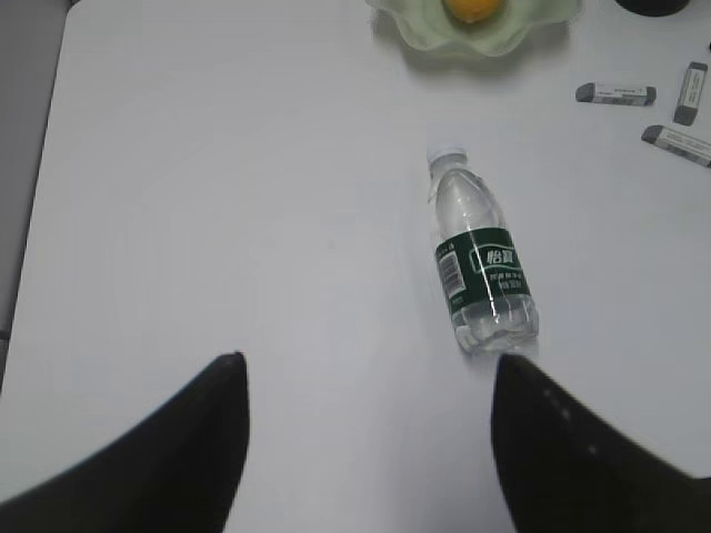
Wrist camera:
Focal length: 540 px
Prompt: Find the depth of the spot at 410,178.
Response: Depth: 0.489 metres.

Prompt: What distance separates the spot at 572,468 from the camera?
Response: Looks like 0.079 metres.

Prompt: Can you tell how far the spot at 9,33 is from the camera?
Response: Its depth is about 0.509 metres.

